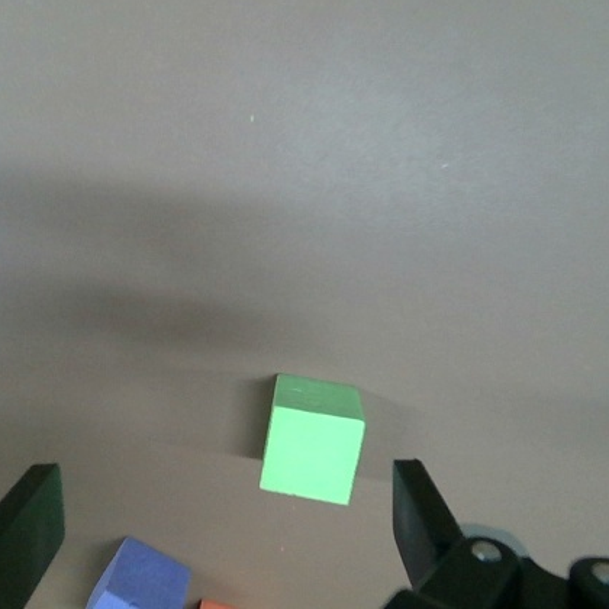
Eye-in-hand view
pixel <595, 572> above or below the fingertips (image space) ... below
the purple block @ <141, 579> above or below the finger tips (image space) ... below
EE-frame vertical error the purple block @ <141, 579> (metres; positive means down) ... +0.20
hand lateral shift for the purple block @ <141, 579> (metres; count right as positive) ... -0.08
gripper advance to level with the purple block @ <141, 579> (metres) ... 0.22
